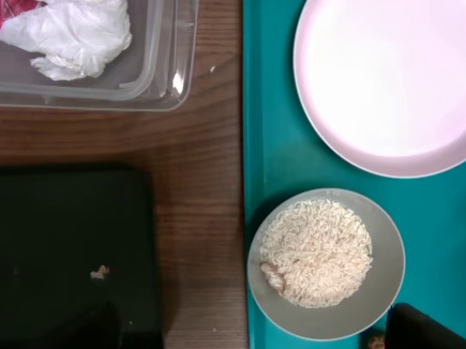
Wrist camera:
If the gripper slid straight sideways into the red-and-white wrapper at <61, 26>, which side of the red-and-white wrapper at <61, 26>, as the camera sees it, would take the hit, left or right? right
If the gripper is at the image centre, which way, right or left, must it move in the image to reach the red-and-white wrapper at <61, 26>? left
